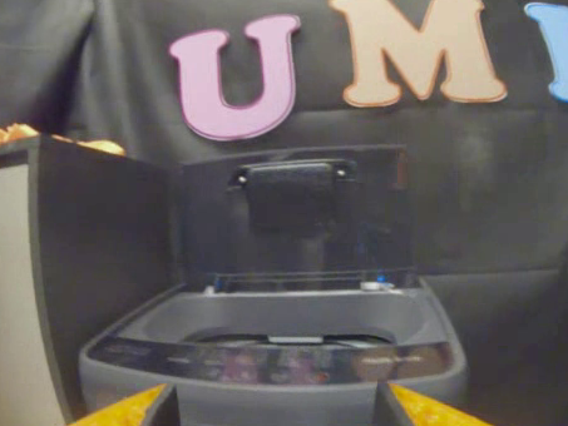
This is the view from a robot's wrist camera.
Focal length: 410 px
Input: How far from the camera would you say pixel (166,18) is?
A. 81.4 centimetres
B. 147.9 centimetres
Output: A. 81.4 centimetres
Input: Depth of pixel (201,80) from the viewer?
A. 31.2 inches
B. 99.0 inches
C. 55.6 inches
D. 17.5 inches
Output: A. 31.2 inches
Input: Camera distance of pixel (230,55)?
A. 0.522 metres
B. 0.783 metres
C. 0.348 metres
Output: B. 0.783 metres
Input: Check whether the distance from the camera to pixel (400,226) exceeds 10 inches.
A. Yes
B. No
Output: A. Yes
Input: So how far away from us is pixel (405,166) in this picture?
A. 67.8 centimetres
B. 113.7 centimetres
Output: A. 67.8 centimetres
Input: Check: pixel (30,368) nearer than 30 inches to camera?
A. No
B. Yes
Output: B. Yes
